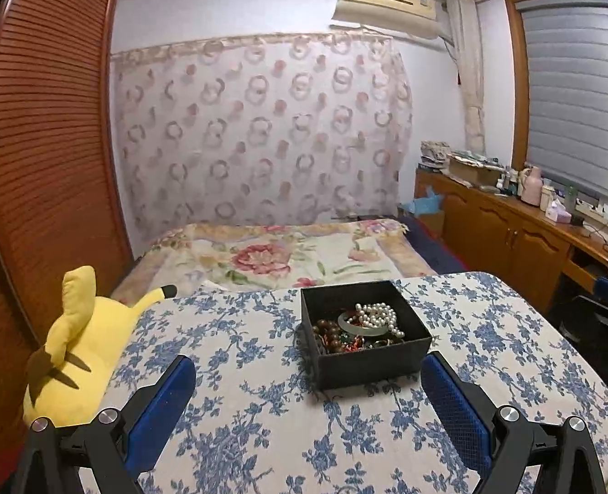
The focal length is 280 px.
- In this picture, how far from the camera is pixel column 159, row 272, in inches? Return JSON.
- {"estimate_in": 40.3}
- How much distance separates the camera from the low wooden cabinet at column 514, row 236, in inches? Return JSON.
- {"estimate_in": 49.3}
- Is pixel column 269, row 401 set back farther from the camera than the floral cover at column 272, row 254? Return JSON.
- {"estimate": false}
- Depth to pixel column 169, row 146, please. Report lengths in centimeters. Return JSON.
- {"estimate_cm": 186.6}
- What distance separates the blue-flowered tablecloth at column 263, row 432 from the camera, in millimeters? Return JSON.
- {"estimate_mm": 229}
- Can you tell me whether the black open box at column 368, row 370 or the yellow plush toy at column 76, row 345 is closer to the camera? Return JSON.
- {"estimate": "black open box"}
